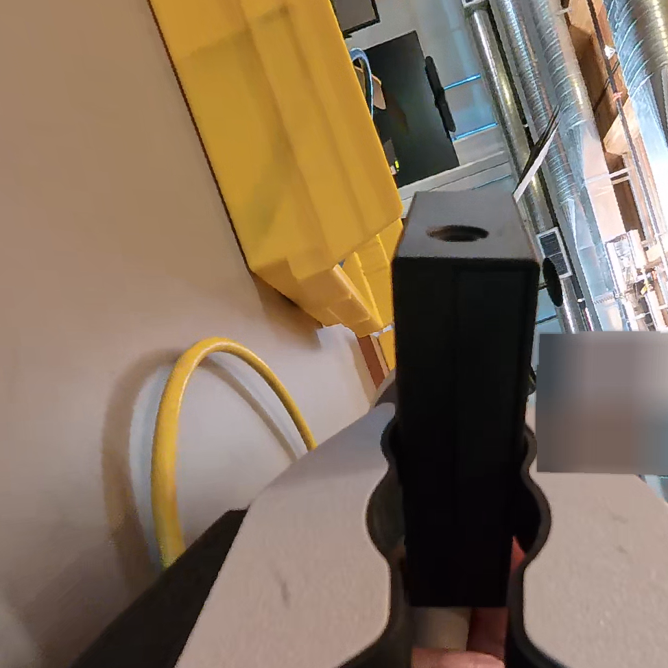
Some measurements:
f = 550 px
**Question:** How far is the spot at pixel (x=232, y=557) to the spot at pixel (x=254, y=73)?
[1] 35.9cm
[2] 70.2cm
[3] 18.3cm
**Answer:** [1] 35.9cm

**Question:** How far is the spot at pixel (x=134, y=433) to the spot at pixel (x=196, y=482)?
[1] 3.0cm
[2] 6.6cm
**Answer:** [1] 3.0cm

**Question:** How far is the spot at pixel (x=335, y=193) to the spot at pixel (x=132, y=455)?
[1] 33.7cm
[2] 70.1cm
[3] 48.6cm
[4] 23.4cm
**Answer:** [4] 23.4cm

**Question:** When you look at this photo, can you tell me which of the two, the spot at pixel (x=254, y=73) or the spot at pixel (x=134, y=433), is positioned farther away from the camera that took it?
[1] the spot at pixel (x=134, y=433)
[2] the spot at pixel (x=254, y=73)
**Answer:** [2] the spot at pixel (x=254, y=73)

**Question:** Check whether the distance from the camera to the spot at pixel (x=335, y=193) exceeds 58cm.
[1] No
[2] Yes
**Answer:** [1] No

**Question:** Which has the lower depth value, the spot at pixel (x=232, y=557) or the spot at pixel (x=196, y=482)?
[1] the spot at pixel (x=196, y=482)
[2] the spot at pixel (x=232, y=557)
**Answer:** [2] the spot at pixel (x=232, y=557)

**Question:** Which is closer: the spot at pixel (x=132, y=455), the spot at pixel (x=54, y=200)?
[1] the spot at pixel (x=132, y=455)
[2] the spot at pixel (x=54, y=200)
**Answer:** [1] the spot at pixel (x=132, y=455)

